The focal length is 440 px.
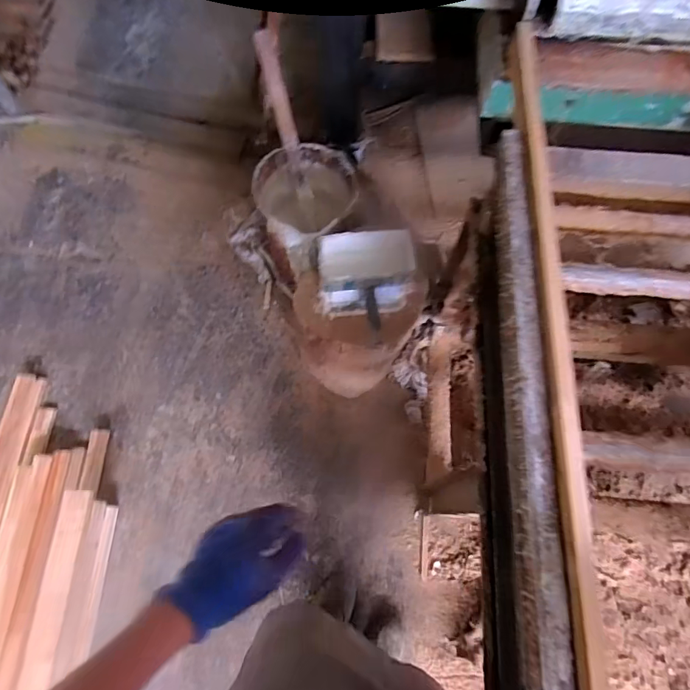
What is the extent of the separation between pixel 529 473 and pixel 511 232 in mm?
320

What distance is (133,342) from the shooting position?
148.8cm

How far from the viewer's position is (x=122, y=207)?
5.719 feet

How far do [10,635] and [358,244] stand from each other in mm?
1327

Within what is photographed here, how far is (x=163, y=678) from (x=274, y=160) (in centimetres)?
142.6

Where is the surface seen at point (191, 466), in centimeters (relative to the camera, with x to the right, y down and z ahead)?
(-46.6, 37.0, 132.7)

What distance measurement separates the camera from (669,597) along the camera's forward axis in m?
1.21

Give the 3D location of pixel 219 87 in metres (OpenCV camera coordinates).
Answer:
(-0.576, -1.188, 2.017)

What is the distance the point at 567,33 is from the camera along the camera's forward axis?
778mm

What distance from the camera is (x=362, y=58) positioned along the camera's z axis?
114.6 cm

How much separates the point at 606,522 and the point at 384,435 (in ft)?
2.00

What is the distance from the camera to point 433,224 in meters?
1.68

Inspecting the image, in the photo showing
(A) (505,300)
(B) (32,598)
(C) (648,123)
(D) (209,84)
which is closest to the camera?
(A) (505,300)

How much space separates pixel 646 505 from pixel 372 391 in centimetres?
77.1

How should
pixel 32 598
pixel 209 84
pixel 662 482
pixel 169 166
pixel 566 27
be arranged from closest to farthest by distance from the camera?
pixel 566 27, pixel 32 598, pixel 662 482, pixel 169 166, pixel 209 84

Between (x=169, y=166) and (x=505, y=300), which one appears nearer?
(x=505, y=300)

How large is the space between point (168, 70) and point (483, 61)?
175.8cm

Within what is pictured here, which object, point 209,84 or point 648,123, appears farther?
point 209,84

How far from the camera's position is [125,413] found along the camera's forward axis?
138.7cm

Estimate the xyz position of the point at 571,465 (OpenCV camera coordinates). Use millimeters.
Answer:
(241, 128, 465)

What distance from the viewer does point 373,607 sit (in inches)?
46.64

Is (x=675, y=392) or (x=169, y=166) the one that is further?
(x=169, y=166)

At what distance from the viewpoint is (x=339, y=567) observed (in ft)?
3.99
